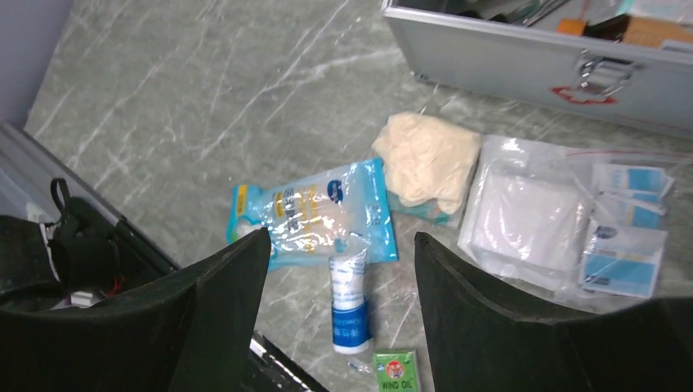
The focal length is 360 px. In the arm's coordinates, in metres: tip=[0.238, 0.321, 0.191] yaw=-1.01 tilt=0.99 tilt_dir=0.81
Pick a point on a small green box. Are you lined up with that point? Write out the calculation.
Small green box: at (395, 361)
Spot straight below the gripper: (419, 228)
Error right in the picture ≈ -0.019 m
Error up in the picture ≈ -0.112 m
Picture right, in the arm's axes = (cos(yaw), sin(yaw)) = (cos(-1.01), sin(-1.01)) = (0.532, -0.847)
Picture up, in the arm's axes = (-sin(yaw), cos(yaw)) = (0.847, 0.532)
Move = error right × picture right + error up × picture up = -0.019 × (0.532, -0.847) + (-0.112) × (0.847, 0.532) = (-0.105, -0.043) m
Target = tip + move = (0.238, 0.321) + (-0.105, -0.043) = (0.133, 0.278) m
Distance to move = √((-0.105)² + (-0.043)²) = 0.113 m
Lined up (within 0.02 m)? 0.113 ≥ 0.02, so no
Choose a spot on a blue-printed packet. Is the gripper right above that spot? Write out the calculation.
Blue-printed packet: at (321, 211)
Spot straight below the gripper: (419, 228)
Error right in the picture ≈ -0.088 m
Error up in the picture ≈ 0.015 m
Picture right, in the arm's axes = (cos(yaw), sin(yaw)) = (cos(-1.01), sin(-1.01)) = (0.532, -0.847)
Picture up, in the arm's axes = (-sin(yaw), cos(yaw)) = (0.847, 0.532)
Move = error right × picture right + error up × picture up = -0.088 × (0.532, -0.847) + 0.015 × (0.847, 0.532) = (-0.034, 0.083) m
Target = tip + move = (0.238, 0.321) + (-0.034, 0.083) = (0.204, 0.404) m
Distance to move = √((-0.034)² + 0.083²) = 0.090 m
Lined up (within 0.02 m)? 0.090 ≥ 0.02, so no
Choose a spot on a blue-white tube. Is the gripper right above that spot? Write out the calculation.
Blue-white tube: at (350, 331)
Spot straight below the gripper: (419, 228)
Error right in the picture ≈ -0.056 m
Error up in the picture ≈ -0.087 m
Picture right, in the arm's axes = (cos(yaw), sin(yaw)) = (cos(-1.01), sin(-1.01)) = (0.532, -0.847)
Picture up, in the arm's axes = (-sin(yaw), cos(yaw)) = (0.847, 0.532)
Move = error right × picture right + error up × picture up = -0.056 × (0.532, -0.847) + (-0.087) × (0.847, 0.532) = (-0.103, 0.001) m
Target = tip + move = (0.238, 0.321) + (-0.103, 0.001) = (0.135, 0.322) m
Distance to move = √((-0.103)² + 0.001²) = 0.103 m
Lined up (within 0.02 m)? 0.103 ≥ 0.02, so no
